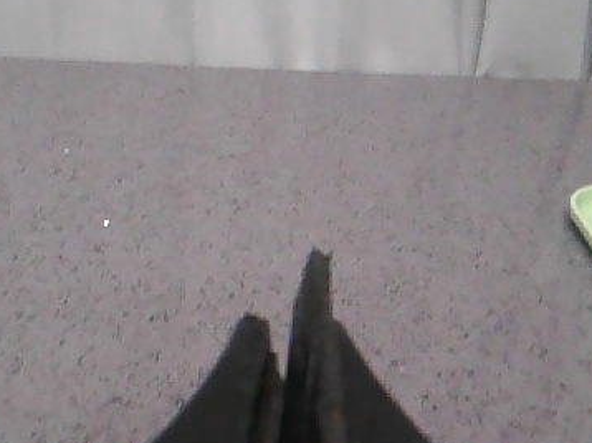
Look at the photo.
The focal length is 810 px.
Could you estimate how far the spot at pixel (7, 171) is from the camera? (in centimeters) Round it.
The camera is separated from the spot at pixel (7, 171) by 54 cm.
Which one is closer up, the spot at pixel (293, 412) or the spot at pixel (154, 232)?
For the spot at pixel (293, 412) versus the spot at pixel (154, 232), closer to the camera is the spot at pixel (293, 412).
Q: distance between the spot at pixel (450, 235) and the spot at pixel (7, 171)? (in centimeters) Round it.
The vector from the spot at pixel (450, 235) to the spot at pixel (7, 171) has a length of 29 cm.
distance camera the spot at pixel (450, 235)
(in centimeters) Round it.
The depth at the spot at pixel (450, 235) is 50 cm.
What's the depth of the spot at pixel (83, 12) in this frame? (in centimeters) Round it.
The camera sees the spot at pixel (83, 12) at a depth of 70 cm.
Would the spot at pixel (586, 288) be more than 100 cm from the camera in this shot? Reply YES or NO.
NO
